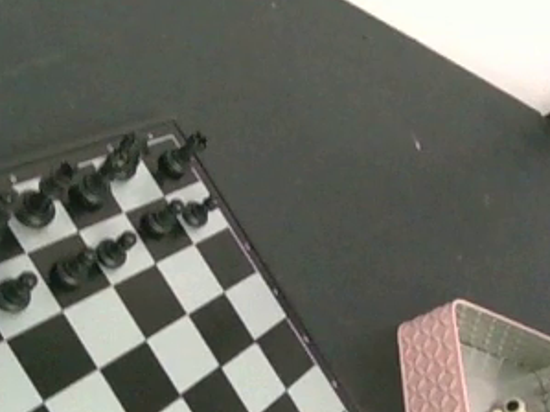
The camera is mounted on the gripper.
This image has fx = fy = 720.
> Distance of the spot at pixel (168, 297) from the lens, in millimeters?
Its depth is about 373 millimeters.
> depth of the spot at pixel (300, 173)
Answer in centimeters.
That's 52.3 centimeters.
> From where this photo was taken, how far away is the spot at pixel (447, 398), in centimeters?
That's 45.3 centimeters.
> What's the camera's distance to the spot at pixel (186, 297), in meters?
It's about 0.381 meters away.
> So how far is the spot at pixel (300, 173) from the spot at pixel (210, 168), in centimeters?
It comes to 8.4 centimeters.
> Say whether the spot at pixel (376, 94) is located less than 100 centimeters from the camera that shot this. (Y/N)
Y
